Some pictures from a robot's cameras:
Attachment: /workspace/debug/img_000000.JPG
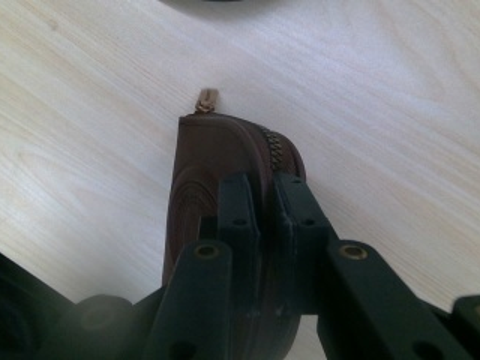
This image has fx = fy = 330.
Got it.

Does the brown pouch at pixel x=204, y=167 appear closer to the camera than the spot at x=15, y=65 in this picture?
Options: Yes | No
Yes
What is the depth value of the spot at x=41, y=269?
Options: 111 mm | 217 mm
217 mm
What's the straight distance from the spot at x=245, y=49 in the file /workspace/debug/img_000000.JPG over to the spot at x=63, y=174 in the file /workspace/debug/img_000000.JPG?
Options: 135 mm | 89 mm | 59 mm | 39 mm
135 mm
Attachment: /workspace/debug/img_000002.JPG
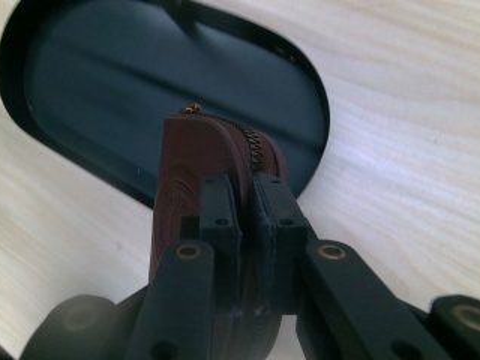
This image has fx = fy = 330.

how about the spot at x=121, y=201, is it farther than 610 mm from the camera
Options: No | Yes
No
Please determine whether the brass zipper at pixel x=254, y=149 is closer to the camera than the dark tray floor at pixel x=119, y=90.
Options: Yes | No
Yes
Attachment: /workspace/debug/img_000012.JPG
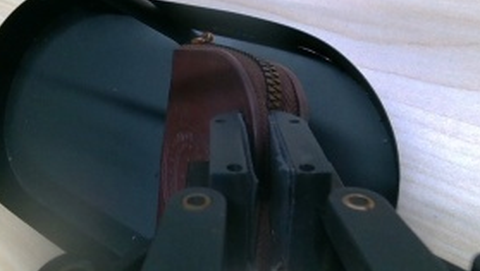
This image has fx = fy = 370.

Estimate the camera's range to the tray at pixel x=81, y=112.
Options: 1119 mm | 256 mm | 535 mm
256 mm
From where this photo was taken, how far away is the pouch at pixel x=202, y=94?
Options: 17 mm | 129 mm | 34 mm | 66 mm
129 mm
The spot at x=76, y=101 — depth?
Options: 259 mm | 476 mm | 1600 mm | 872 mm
259 mm
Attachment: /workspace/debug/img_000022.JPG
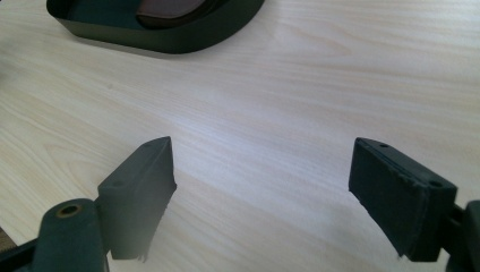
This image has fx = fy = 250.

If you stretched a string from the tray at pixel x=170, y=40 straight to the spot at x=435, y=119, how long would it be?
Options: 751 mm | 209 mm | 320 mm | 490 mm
209 mm
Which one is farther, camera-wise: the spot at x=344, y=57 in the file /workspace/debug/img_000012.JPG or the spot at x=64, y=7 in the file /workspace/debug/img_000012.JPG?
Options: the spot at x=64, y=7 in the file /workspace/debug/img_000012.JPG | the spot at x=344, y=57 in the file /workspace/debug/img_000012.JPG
the spot at x=64, y=7 in the file /workspace/debug/img_000012.JPG
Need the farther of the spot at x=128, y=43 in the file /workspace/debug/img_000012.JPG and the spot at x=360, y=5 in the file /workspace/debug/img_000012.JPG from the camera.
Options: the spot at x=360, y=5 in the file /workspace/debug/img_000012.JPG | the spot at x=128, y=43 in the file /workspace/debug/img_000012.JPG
the spot at x=128, y=43 in the file /workspace/debug/img_000012.JPG
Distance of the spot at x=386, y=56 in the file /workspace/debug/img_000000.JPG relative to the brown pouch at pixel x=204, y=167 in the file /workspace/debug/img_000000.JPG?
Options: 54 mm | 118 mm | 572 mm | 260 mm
118 mm
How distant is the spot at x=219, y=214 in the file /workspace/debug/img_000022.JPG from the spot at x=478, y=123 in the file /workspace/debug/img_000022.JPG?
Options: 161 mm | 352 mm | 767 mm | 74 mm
161 mm
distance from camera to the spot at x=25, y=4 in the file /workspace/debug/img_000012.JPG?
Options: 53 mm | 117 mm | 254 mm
254 mm
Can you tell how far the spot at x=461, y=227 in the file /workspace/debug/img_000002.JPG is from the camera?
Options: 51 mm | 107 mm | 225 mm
225 mm
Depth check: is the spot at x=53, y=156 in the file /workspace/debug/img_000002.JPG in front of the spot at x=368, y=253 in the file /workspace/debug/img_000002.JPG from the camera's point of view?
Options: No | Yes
No
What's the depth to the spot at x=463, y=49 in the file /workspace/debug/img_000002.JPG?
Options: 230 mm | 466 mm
230 mm
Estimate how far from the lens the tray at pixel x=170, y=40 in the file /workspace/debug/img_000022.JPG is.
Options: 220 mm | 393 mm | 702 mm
220 mm
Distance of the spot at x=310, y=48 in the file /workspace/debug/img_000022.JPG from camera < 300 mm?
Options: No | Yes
Yes
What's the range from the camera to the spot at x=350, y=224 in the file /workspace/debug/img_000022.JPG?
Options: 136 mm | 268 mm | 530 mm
136 mm
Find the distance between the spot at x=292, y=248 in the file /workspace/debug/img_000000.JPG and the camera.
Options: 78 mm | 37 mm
78 mm
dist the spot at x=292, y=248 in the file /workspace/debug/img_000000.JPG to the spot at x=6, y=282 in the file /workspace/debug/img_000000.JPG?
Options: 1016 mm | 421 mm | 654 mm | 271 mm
271 mm
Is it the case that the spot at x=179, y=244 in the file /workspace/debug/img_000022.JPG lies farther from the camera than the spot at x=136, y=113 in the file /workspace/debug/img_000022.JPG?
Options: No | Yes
No
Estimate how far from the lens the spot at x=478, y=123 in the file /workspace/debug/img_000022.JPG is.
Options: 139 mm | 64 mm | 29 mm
139 mm
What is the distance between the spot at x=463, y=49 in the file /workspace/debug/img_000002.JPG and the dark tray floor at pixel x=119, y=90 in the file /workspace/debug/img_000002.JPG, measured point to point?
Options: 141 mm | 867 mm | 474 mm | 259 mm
259 mm
